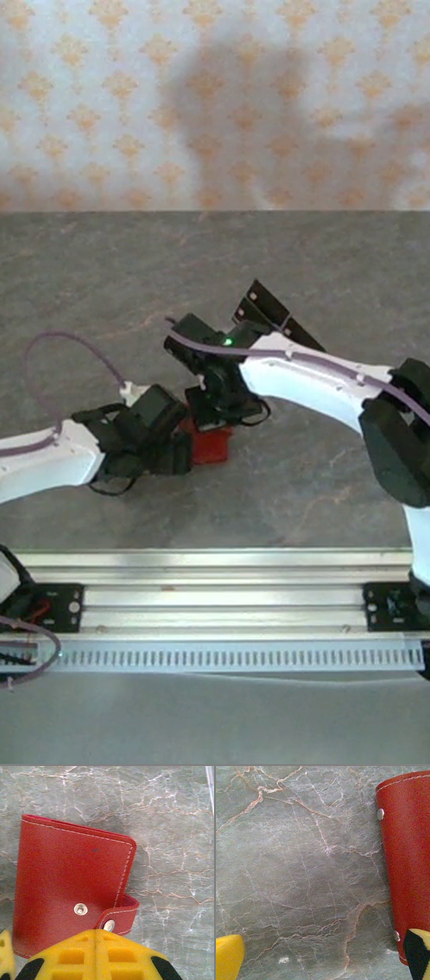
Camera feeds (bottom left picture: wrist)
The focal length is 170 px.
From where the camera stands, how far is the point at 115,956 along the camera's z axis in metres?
0.073

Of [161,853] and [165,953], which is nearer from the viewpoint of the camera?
[161,853]

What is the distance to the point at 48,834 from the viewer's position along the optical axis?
0.100m

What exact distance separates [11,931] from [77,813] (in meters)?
0.114

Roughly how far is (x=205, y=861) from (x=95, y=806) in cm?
8.6

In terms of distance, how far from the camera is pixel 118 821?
0.388ft

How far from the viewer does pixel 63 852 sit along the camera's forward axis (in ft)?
0.334

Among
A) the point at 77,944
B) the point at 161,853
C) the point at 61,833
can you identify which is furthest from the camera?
the point at 161,853

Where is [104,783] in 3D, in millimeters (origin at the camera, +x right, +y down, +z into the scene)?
(-1, -57, 112)

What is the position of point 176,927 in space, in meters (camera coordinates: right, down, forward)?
(0.055, 0.044, 0.142)

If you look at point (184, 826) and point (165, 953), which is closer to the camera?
point (184, 826)

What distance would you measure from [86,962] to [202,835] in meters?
0.109

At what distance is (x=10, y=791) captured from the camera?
0.113 m

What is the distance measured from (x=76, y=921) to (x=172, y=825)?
0.296 feet

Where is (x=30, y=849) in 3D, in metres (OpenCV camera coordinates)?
(-0.046, -0.014, 0.102)

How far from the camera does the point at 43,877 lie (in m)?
0.105

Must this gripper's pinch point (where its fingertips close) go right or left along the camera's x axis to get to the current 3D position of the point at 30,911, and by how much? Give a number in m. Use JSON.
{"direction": "left", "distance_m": 0.044}

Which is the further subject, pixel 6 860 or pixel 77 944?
pixel 6 860

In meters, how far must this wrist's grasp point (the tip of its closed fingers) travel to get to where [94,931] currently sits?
0.009

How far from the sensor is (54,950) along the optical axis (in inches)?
2.70

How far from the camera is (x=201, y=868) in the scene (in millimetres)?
127

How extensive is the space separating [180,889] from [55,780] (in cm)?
11.6

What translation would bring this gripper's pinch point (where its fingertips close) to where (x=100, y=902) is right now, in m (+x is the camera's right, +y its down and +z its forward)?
(0.002, -0.016, 0.019)

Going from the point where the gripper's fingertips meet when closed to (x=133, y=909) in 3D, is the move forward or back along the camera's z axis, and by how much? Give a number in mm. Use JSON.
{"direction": "forward", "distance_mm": 20}

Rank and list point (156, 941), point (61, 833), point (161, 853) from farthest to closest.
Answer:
point (156, 941) > point (161, 853) > point (61, 833)

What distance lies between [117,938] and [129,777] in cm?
9.6

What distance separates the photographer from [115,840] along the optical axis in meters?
0.105
